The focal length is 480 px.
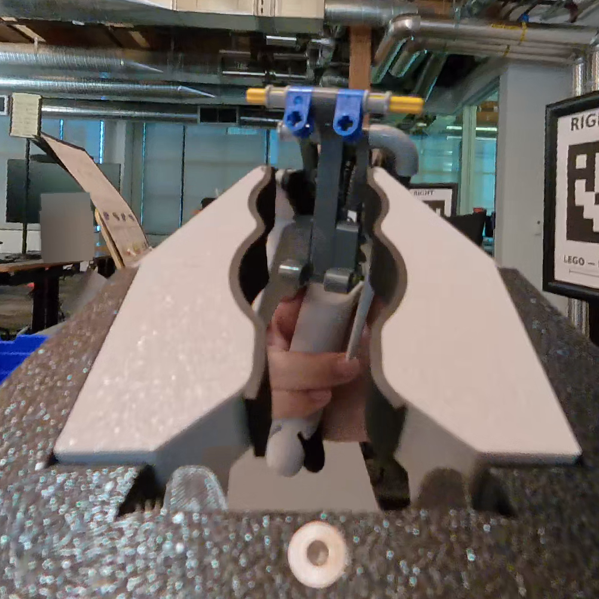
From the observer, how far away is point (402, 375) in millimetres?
76

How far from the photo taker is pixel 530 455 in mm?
66

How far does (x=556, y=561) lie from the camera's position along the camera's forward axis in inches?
2.10

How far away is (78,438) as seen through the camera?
0.07 metres

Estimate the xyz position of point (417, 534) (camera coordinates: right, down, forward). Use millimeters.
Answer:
(13, 24, 56)

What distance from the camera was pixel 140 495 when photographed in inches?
2.62

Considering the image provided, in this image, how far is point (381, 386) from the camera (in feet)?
0.25

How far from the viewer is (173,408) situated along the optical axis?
73mm

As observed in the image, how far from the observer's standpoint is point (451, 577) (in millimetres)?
53

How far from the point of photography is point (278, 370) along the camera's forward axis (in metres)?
0.23
